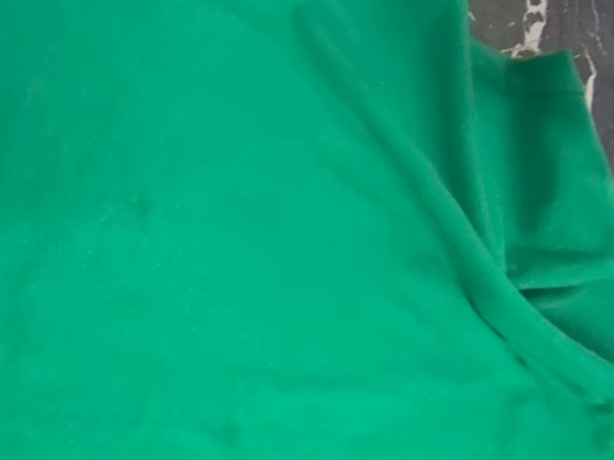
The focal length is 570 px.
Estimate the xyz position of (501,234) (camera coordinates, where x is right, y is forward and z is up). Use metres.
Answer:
(0.087, 0.335, -0.003)

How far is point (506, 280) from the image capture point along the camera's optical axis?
328mm

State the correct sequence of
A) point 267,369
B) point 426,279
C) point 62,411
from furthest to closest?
1. point 426,279
2. point 267,369
3. point 62,411

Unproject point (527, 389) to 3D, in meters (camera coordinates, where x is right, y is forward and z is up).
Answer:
(0.101, 0.342, -0.076)

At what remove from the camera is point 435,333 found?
0.308m

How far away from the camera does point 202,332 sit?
0.233m

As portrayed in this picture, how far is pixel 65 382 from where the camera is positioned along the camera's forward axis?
0.197m

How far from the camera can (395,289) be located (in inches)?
11.62

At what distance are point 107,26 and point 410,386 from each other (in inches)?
8.06

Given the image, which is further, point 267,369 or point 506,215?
point 506,215

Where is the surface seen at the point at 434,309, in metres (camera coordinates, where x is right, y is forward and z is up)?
(0.054, 0.308, -0.036)

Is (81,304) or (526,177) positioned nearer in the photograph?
(81,304)

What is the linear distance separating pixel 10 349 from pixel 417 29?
24.0cm

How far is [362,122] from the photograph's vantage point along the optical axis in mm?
291

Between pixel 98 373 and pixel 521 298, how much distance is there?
21.7cm

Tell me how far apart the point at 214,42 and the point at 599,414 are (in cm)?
27.9

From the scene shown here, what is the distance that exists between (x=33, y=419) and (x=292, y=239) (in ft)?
0.433

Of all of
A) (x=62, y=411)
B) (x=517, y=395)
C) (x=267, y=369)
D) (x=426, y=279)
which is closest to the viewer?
(x=62, y=411)

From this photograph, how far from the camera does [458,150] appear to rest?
323mm

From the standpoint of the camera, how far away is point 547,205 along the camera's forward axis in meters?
0.353

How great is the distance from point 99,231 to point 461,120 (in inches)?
7.59

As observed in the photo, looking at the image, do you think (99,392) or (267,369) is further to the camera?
(267,369)

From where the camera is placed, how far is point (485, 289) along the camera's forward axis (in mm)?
325
